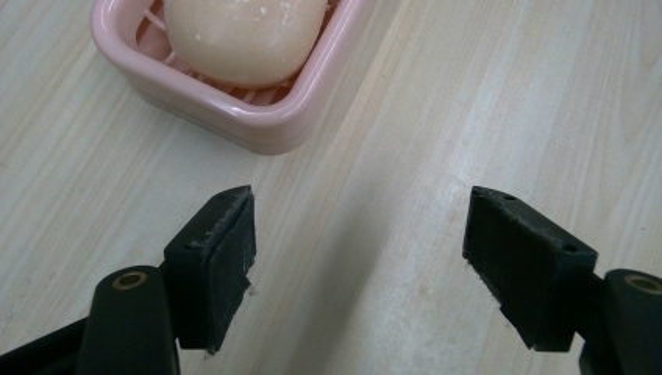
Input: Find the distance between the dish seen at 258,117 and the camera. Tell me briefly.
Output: Looks like 11.8 centimeters.
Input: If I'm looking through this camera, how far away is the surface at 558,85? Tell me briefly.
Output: It's about 16.8 centimeters away.
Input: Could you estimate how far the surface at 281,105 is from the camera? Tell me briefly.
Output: 12.0 centimeters or so.
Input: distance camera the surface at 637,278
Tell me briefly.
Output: 6.3 centimeters from the camera.
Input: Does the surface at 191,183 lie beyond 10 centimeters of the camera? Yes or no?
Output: Yes
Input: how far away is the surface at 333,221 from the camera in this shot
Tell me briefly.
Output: Its depth is about 14.7 centimeters.
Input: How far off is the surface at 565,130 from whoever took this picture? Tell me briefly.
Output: The surface at 565,130 sits about 16.5 centimeters away.
